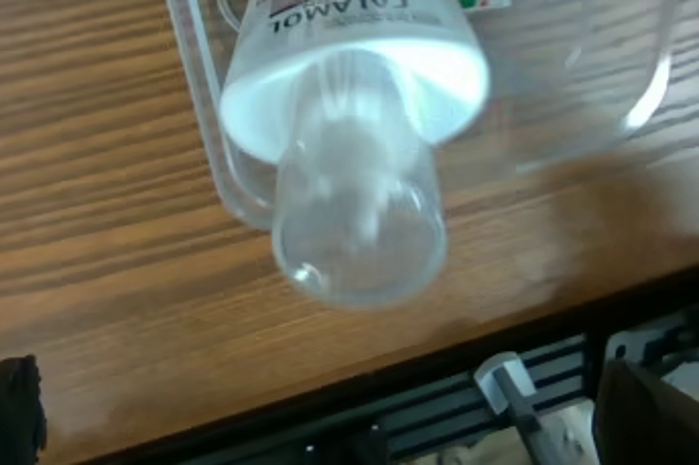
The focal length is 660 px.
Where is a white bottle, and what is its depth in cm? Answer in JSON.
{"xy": [354, 88], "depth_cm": 13.3}
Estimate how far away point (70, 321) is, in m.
0.295
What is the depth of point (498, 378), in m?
0.348
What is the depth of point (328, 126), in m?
0.130
